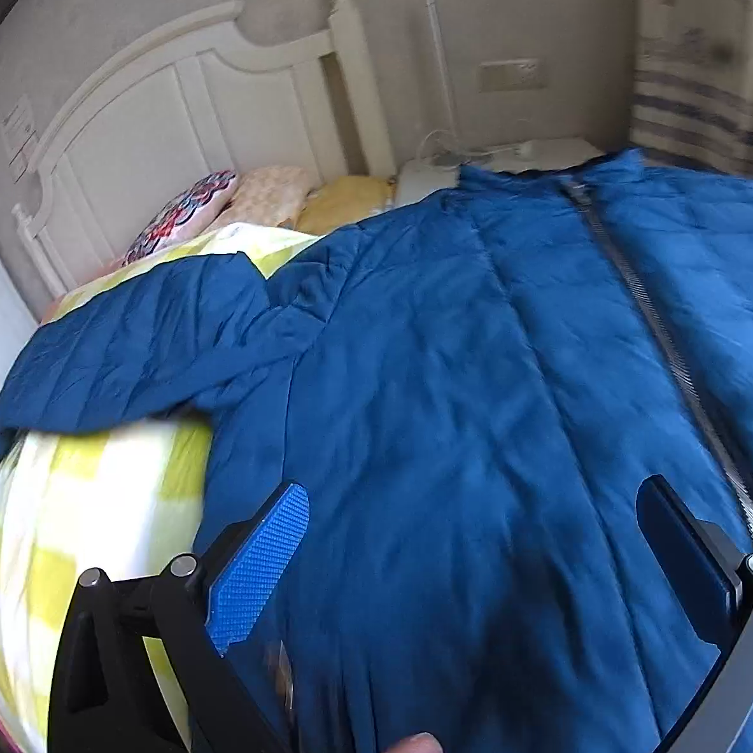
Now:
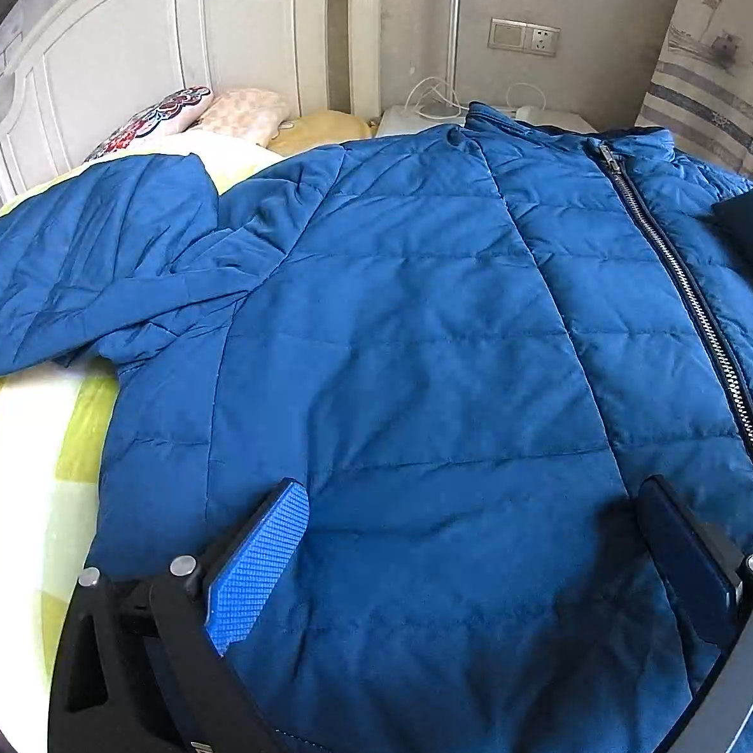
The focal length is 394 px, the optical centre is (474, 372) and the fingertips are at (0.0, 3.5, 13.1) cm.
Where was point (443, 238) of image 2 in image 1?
[440, 292]
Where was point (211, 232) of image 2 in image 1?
[266, 310]
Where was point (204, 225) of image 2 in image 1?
[260, 306]
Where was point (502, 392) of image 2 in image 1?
[483, 399]
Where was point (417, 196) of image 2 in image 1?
[419, 261]
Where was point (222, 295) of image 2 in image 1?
[284, 357]
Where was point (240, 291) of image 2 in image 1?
[296, 353]
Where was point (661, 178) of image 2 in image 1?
[623, 200]
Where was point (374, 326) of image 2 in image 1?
[394, 364]
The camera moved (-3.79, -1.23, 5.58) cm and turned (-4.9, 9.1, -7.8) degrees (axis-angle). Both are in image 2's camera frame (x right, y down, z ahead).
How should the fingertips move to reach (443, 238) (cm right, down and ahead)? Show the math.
Match in image 1: (440, 292)
Lens distortion: small
With the camera's turn undone = (440, 292) rotated by (4.9, -9.1, 7.8) degrees = (388, 245)
Disparity in x = 388 - 443 = -55 px
Pixels from centre = 388 - 474 = -86 px
Depth = (focal length × move right - pixels from centre × move ahead) / disparity = (394 × (-3.79) - (-86) × 5.58) / (-55) = (-1493.26 - (-479.88)) / (-55) = -1013.38 / (-55) = 18.4 cm
Right of the camera ≈ -1.5 cm
Down from the camera ≈ -6.6 cm
Offset = (right, down, depth) - fingertips = (-1.5, -6.6, 18.4) - (0.0, 3.5, 13.1) = (-1.5, -10.1, 5.3) cm
Would the fingertips close on that exact spot? no
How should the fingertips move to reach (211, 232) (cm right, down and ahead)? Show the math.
Match in image 1: (266, 310)
Lens distortion: too large to triangulate
Depth by eye ≈ 16.6 cm
Right of the camera ≈ -14.1 cm
Down from the camera ≈ -7.5 cm
Offset = (right, down, depth) - fingertips = (-14.1, -7.5, 16.6) - (0.0, 3.5, 13.1) = (-14.1, -11.0, 3.5) cm
Would the fingertips close on that exact spot? no
